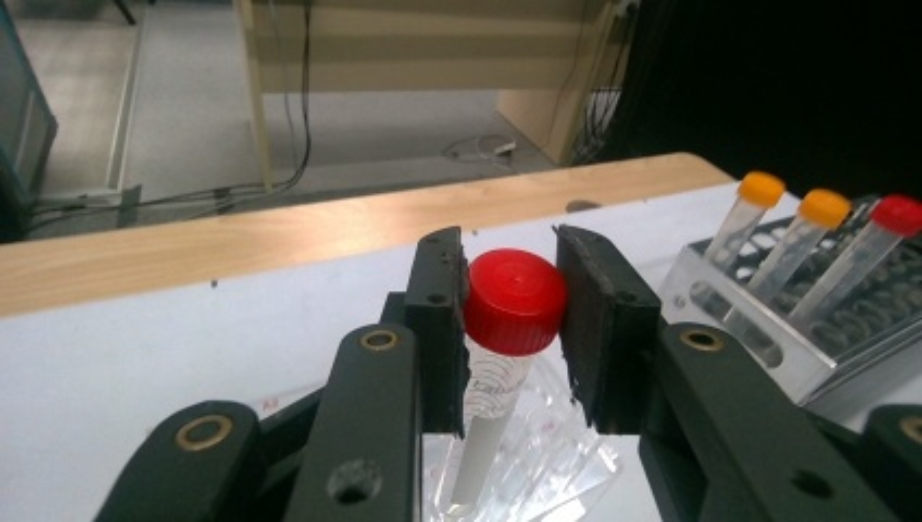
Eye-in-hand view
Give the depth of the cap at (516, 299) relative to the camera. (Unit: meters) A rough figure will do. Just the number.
0.09
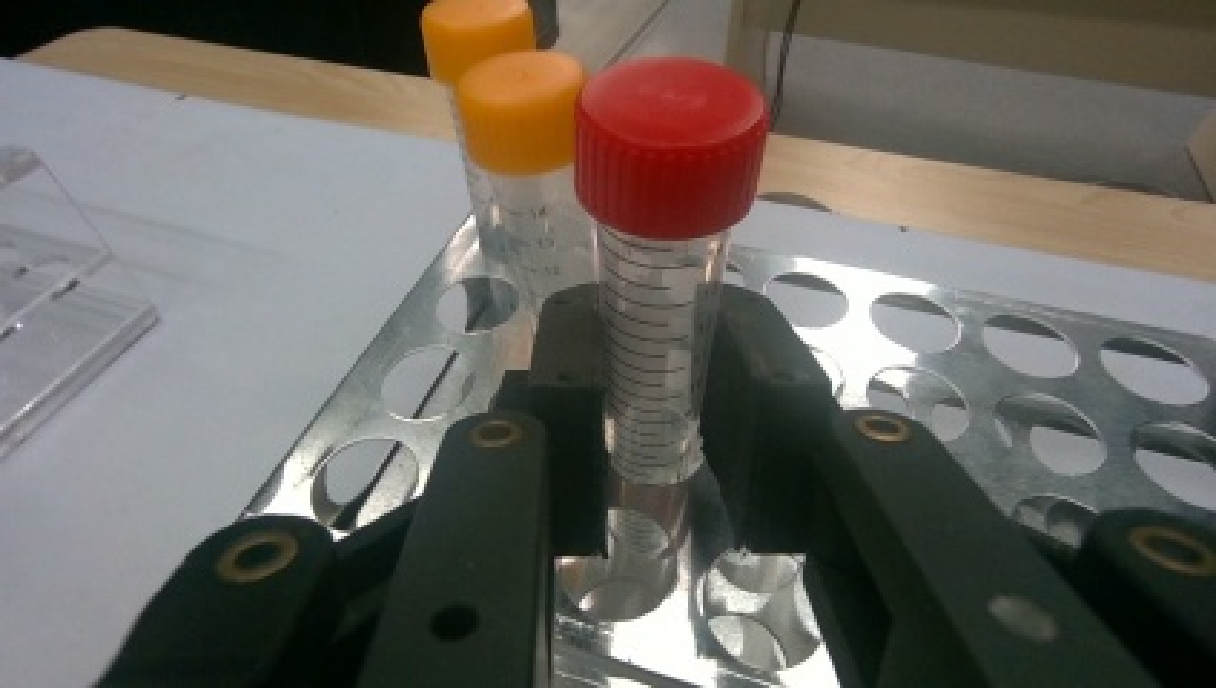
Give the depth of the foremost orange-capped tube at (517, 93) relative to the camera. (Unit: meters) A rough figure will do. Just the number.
0.09
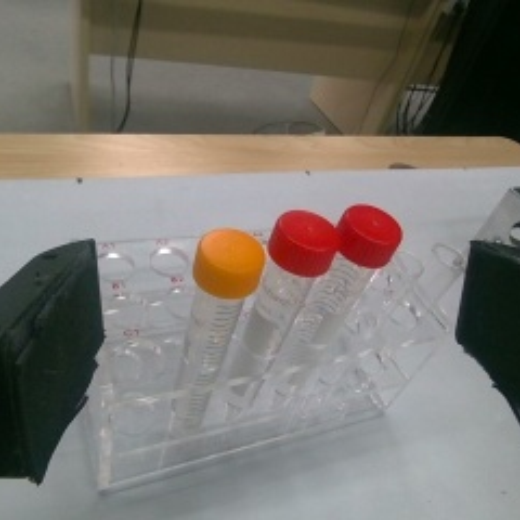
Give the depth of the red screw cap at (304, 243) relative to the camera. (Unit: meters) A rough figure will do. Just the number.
0.14
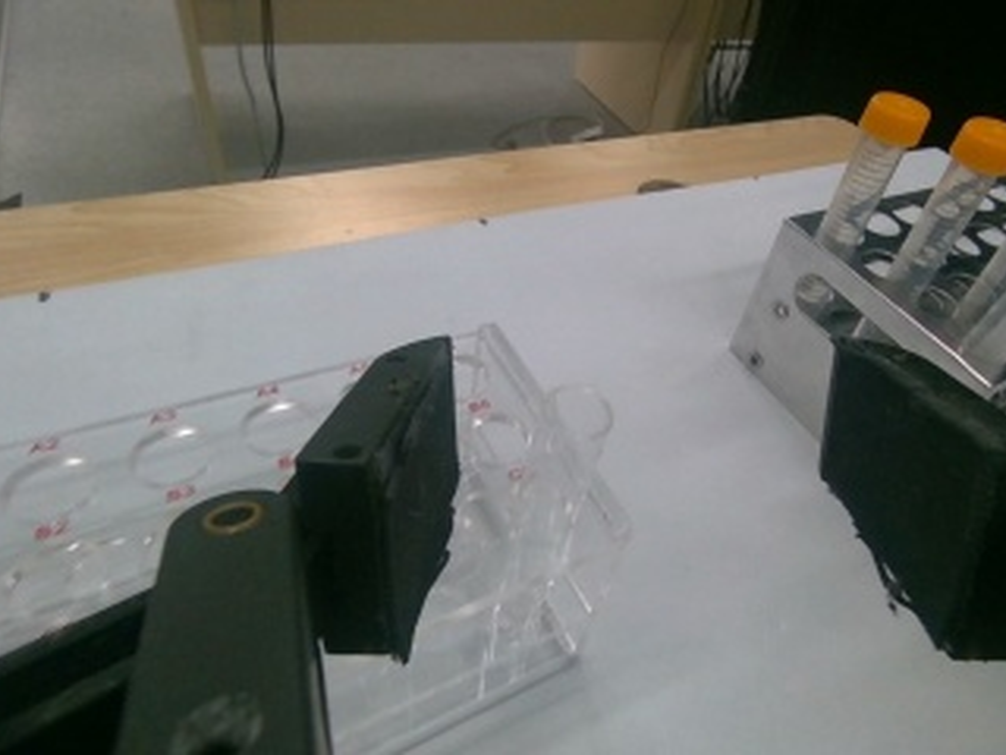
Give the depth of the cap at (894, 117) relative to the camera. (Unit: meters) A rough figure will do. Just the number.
0.23
